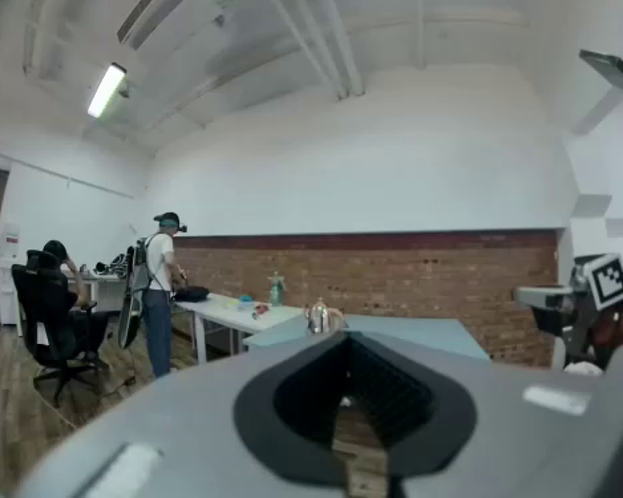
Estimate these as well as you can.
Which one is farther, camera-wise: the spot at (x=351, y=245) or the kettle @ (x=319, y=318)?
the spot at (x=351, y=245)

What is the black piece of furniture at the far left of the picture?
An office chair

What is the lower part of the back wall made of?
Brown brick

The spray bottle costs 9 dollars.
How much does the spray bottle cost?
The spray bottle costs 9 dollars.

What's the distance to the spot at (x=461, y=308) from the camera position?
approximately 1.20 m

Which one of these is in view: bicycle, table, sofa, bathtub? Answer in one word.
Table

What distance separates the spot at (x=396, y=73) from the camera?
approximately 1.40 m

